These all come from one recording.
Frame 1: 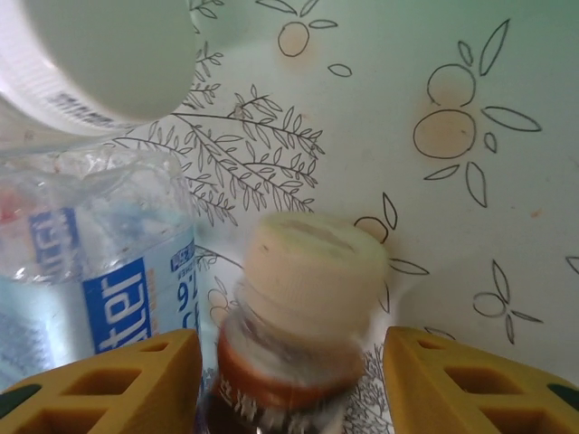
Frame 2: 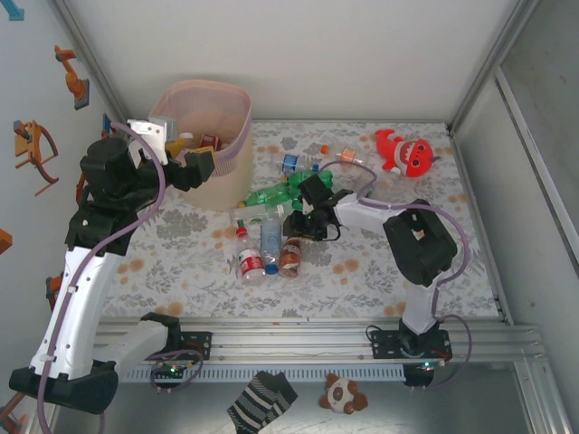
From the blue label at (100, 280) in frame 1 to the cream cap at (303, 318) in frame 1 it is 5 cm.
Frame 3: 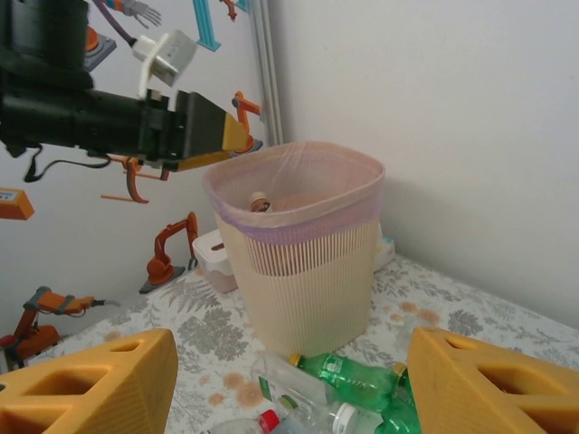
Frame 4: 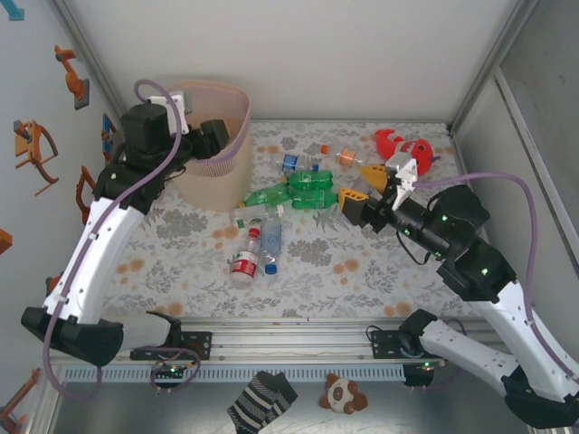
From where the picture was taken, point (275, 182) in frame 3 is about 67 cm away.
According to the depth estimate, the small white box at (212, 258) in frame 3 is 75 cm from the camera.
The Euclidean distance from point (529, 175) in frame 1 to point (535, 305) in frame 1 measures 3 cm.
